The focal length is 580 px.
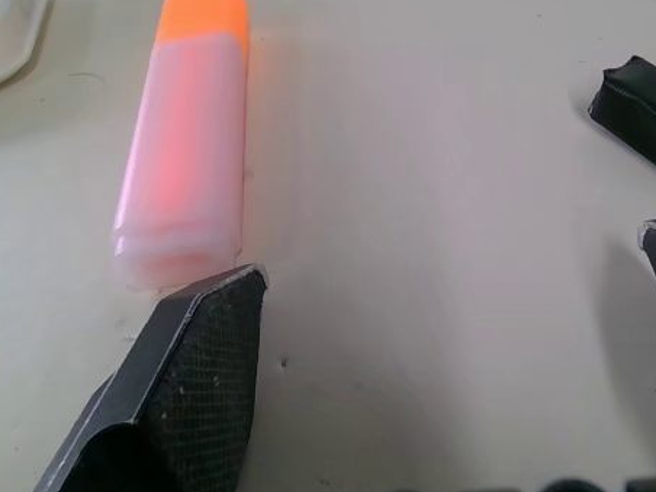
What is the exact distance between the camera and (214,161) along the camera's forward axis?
116 mm

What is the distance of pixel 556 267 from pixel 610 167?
0.114 ft

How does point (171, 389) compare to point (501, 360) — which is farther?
point (501, 360)

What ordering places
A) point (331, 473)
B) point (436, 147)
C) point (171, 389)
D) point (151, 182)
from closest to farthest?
point (171, 389), point (331, 473), point (151, 182), point (436, 147)

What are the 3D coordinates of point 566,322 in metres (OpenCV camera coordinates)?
(0.043, 0.014, 0.100)

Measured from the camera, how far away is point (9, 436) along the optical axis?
99mm

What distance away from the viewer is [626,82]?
124 mm

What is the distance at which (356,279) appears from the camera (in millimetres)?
112

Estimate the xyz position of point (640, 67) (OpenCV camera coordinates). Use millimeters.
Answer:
(73, -42, 128)

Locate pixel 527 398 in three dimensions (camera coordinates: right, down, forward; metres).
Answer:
(0.033, 0.025, 0.092)

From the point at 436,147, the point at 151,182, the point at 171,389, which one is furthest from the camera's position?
the point at 436,147

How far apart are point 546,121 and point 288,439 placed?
97mm

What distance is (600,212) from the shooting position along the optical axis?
117mm

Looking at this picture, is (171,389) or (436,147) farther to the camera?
(436,147)

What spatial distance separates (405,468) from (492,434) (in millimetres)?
15

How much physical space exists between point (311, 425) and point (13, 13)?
0.152m

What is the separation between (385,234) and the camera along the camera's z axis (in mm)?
119

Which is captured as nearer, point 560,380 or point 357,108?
point 560,380

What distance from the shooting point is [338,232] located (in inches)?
4.74

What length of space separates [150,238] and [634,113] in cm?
10.5

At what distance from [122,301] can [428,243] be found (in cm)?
6.2

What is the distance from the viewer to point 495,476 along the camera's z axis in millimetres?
85

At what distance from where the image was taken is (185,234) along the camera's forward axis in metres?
0.105
